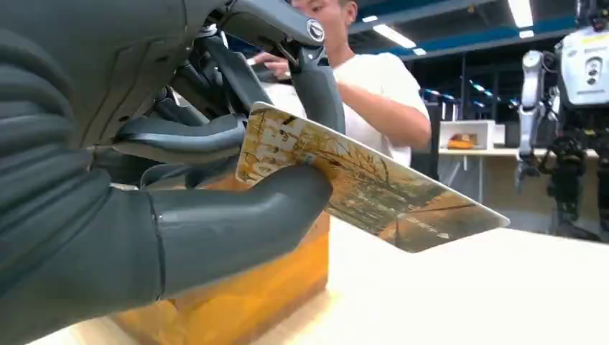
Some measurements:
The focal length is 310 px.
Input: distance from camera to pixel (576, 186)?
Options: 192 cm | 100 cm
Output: 100 cm
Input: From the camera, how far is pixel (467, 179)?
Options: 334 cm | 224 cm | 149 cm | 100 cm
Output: 149 cm
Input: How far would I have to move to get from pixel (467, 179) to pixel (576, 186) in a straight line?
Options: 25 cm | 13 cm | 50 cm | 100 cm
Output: 50 cm
